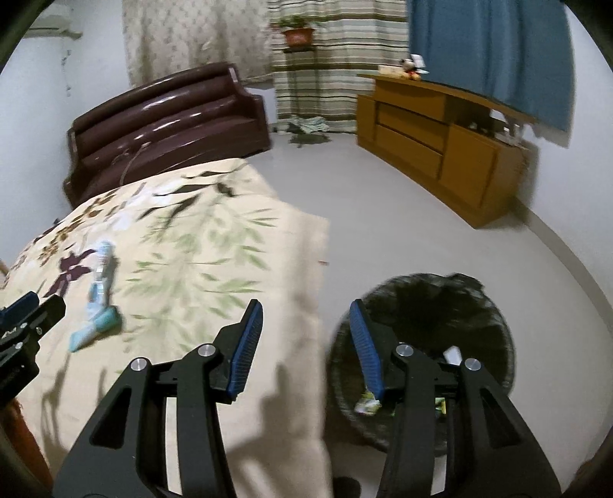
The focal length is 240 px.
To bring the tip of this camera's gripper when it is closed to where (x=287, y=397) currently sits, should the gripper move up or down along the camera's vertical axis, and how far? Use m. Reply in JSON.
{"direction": "down", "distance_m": 0.060}

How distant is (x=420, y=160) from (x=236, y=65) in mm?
2117

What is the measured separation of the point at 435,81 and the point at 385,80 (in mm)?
516

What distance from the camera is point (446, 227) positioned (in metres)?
1.12

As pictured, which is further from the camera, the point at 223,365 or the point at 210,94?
the point at 210,94

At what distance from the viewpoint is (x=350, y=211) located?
4.203 feet

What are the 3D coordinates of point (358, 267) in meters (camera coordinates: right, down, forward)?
(0.219, 0.086, 0.987)

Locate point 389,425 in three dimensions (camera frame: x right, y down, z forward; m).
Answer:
(0.093, 0.201, 0.199)

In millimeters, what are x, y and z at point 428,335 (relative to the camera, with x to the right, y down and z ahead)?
(189, 137, 313)

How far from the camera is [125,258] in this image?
0.23 m

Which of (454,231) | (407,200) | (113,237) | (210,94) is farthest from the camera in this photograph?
(210,94)

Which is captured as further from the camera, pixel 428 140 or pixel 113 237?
pixel 428 140

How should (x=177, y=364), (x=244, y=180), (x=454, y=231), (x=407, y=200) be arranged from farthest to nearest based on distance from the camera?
1. (x=407, y=200)
2. (x=454, y=231)
3. (x=244, y=180)
4. (x=177, y=364)

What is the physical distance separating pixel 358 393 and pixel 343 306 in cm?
61.4

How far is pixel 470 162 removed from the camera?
956 millimetres

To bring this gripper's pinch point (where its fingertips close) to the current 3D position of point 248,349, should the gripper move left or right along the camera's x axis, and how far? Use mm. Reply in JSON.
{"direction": "left", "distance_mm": 25}

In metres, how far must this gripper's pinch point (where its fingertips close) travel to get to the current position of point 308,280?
0.09

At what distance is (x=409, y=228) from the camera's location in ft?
3.74

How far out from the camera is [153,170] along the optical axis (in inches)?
58.82

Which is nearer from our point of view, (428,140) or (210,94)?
(428,140)

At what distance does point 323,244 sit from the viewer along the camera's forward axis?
257mm

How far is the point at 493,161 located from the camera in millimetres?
812

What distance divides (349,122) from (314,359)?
2.44 metres

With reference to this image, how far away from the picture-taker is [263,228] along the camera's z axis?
0.24 m

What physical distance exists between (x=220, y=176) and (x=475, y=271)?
1086 millimetres

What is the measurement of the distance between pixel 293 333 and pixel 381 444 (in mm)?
163

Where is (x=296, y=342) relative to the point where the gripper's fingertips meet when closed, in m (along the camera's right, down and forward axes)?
(-0.009, 0.033, 0.034)
